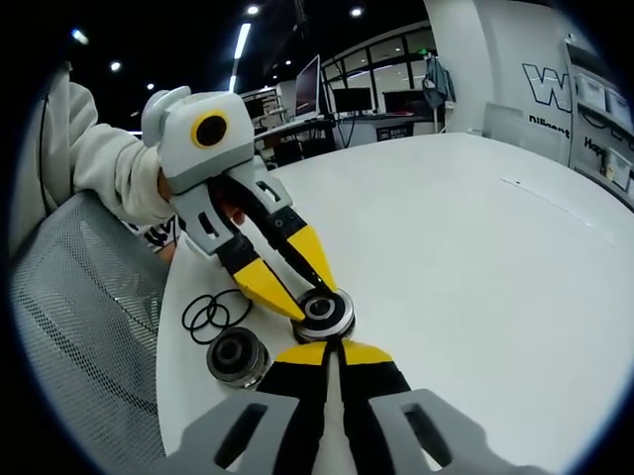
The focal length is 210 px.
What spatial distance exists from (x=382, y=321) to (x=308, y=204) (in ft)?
0.706

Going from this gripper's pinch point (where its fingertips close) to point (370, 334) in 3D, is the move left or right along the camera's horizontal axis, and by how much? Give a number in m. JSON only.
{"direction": "right", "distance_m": 0.025}

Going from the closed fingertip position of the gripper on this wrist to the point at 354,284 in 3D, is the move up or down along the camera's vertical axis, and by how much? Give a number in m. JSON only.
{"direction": "up", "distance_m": 0.029}

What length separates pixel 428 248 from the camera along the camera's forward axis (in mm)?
180

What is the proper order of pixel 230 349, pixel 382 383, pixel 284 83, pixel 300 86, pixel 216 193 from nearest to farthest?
pixel 382 383 < pixel 230 349 < pixel 216 193 < pixel 300 86 < pixel 284 83

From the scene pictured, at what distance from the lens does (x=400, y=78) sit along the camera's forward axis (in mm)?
2783

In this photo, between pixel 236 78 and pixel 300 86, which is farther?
pixel 236 78

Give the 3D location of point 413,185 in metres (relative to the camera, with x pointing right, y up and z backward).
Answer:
(0.137, 0.090, -0.300)

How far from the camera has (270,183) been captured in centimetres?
15.3

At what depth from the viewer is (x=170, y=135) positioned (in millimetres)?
92

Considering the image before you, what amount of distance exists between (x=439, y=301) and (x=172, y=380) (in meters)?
0.215

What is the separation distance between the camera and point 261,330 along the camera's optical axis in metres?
0.141

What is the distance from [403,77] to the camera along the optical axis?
2.715 metres

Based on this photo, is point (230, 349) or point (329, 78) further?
point (329, 78)

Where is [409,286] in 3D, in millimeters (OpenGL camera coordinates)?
(64, -33, -150)

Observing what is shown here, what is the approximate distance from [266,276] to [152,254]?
0.252m

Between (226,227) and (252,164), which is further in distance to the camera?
(252,164)

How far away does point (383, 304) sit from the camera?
142mm

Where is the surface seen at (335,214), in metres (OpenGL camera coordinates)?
(0.012, 0.037, -0.264)

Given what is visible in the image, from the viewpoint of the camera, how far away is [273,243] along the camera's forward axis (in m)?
0.150

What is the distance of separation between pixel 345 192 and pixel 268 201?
0.634ft

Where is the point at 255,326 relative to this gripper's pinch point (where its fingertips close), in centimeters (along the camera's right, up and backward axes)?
(-5.8, -0.2, -2.0)

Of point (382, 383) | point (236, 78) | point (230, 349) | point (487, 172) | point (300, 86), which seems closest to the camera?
point (382, 383)

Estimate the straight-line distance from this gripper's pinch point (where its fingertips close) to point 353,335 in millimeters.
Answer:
14

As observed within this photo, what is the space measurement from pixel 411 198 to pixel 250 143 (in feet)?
0.709

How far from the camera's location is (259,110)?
309.3cm

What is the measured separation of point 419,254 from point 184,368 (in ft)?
0.730
